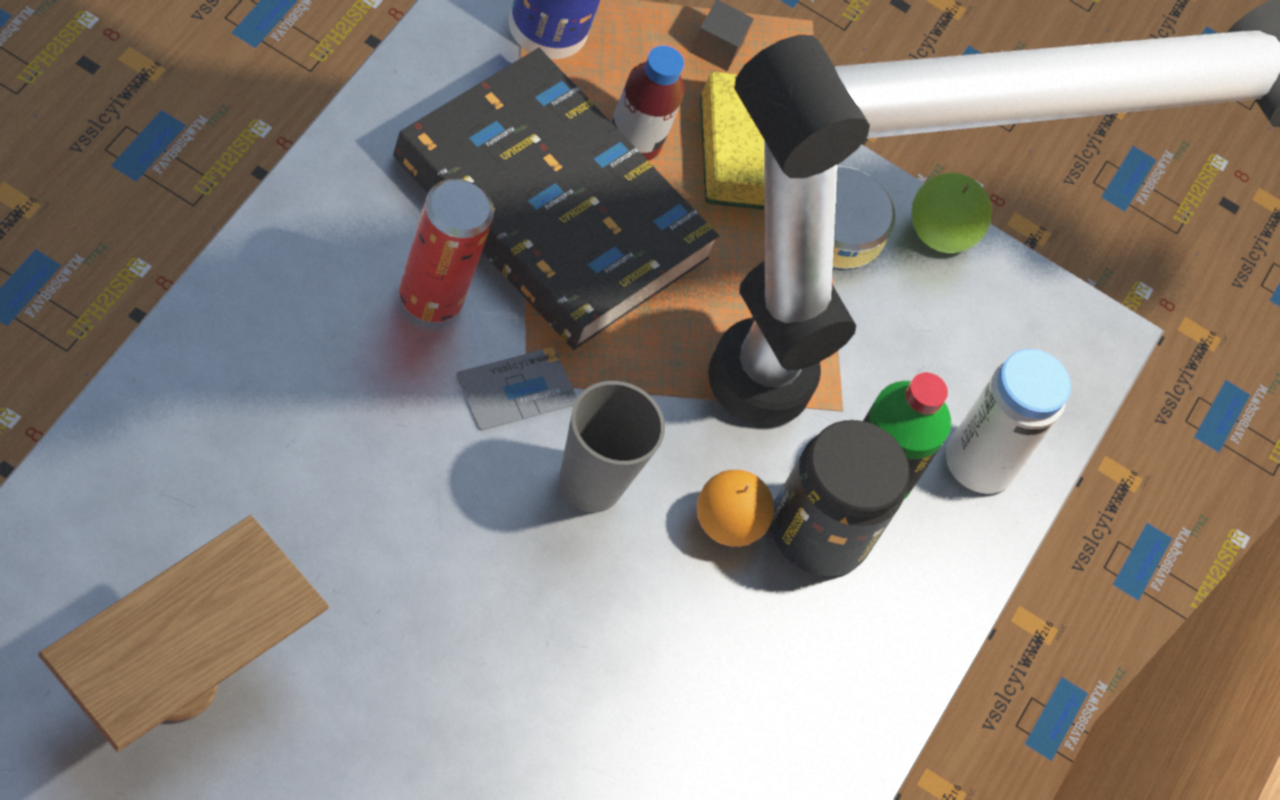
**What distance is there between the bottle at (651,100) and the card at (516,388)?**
About 27cm.

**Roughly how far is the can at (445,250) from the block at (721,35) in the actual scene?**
approx 39cm

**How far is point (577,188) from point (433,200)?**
Approximately 19cm.

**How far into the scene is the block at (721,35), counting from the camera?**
I'd estimate 249cm.

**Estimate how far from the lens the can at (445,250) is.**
It's 223cm away.

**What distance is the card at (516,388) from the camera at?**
About 231cm from the camera.

